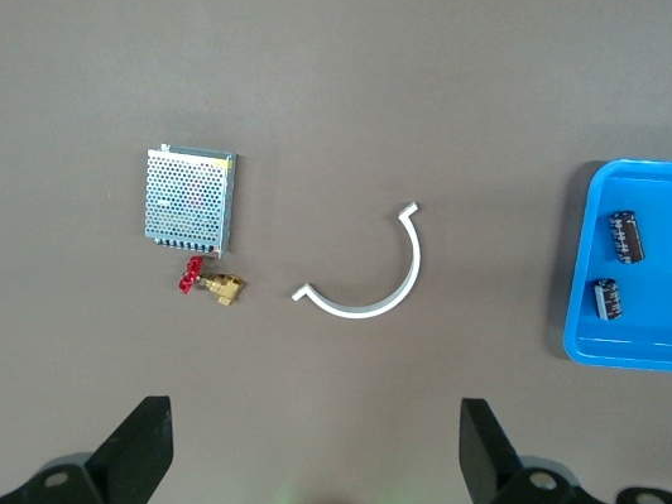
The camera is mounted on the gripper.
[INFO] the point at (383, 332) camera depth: 26.2 inches
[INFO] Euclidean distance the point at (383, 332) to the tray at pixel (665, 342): 14.8 inches
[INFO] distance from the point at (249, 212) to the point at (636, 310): 20.6 inches
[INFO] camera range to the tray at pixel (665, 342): 25.2 inches
